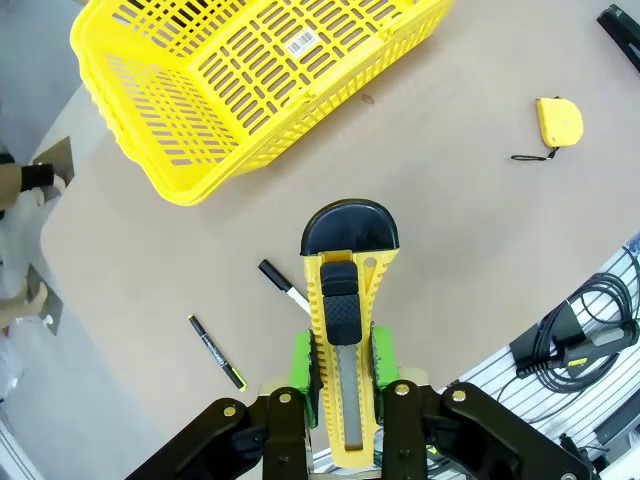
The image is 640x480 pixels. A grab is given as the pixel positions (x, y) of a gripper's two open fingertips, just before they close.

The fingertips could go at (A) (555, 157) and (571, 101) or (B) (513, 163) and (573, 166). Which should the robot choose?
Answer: A

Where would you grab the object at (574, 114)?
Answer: [[545, 91], [569, 153]]

